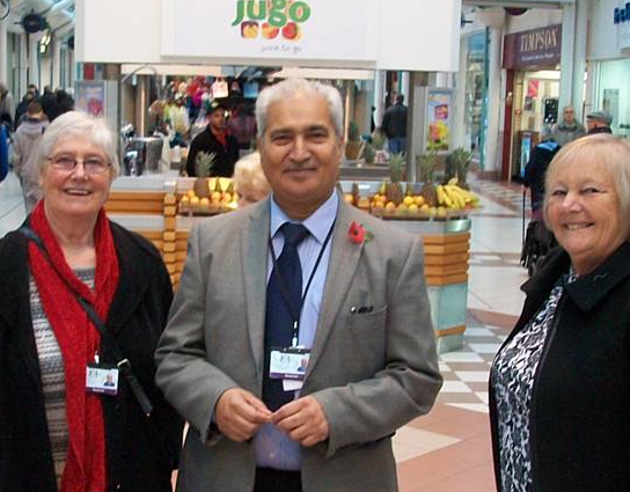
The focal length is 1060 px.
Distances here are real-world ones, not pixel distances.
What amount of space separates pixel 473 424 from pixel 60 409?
361 cm

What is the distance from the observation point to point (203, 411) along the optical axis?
209 cm

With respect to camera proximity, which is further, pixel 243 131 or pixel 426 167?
pixel 243 131

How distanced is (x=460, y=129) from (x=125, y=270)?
25.6 m

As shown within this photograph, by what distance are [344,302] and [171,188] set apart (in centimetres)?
515

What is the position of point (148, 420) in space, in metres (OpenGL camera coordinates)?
(-0.39, -0.41, -2.47)

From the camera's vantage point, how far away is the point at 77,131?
244 centimetres

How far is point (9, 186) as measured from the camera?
58.0ft

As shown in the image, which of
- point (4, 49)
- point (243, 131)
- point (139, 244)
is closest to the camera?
point (139, 244)

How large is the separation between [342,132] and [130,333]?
0.68 m

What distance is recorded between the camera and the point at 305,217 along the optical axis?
222cm

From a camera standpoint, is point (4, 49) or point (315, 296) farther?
point (4, 49)

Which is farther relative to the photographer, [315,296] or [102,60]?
[102,60]

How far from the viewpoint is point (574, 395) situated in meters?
1.98

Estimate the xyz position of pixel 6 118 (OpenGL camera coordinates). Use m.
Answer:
(-5.58, 2.30, -19.21)

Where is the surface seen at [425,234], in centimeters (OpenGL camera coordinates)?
(74, 8, -710)

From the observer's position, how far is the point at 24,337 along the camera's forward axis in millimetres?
2331

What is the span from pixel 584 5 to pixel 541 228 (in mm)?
7626

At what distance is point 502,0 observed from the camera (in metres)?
14.9

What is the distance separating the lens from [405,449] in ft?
17.0

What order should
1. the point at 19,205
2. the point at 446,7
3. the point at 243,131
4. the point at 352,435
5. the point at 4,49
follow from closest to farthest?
the point at 352,435 < the point at 446,7 < the point at 243,131 < the point at 19,205 < the point at 4,49

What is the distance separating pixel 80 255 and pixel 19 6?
26596mm

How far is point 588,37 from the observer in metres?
16.2
